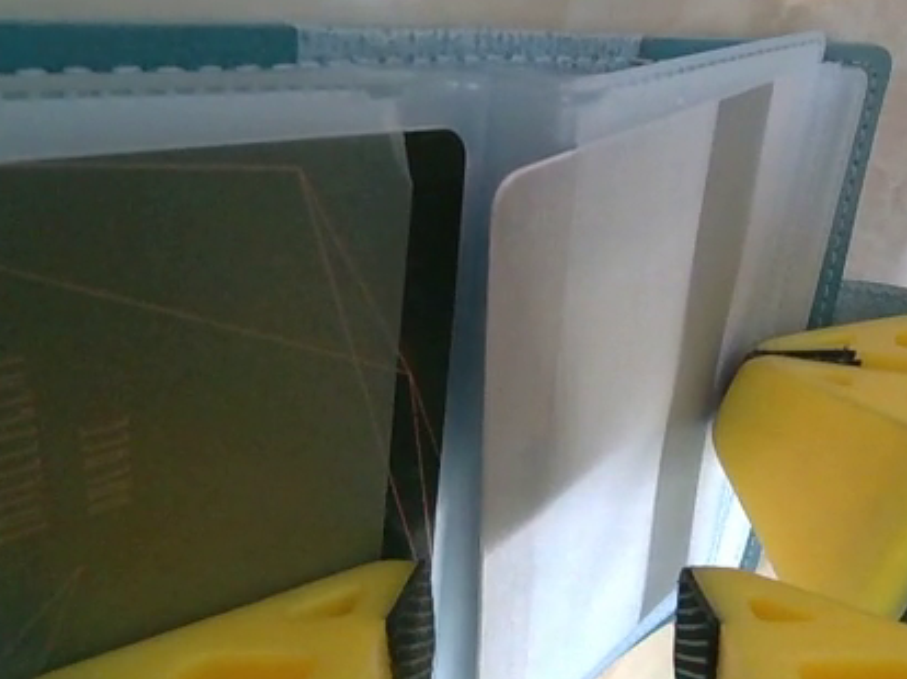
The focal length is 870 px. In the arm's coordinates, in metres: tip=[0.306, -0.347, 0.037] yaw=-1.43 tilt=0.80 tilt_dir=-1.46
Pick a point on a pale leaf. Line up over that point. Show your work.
Pale leaf: pixel (607, 415)
Going straight down, the gripper lands at: (508, 568)
Offset right in the picture ≈ 0.017 m
Offset up in the picture ≈ 0.013 m
Picture right, in the arm's axes = (cos(yaw), sin(yaw)) = (cos(-1.43), sin(-1.43)) = (0.140, -0.990)
Picture up, in the arm's axes = (-sin(yaw), cos(yaw)) = (0.990, 0.140)
Move = offset right · picture right + offset up · picture up = 0.017 · (0.140, -0.990) + 0.013 · (0.990, 0.140) = (0.015, -0.015) m
Target = tip + move = (0.306, -0.347) + (0.015, -0.015) = (0.321, -0.362) m
Length of the move = √(0.015² + (-0.015)²) = 0.021 m
Lined up already (within 0.02 m)? 0.021 ≥ 0.02, so no
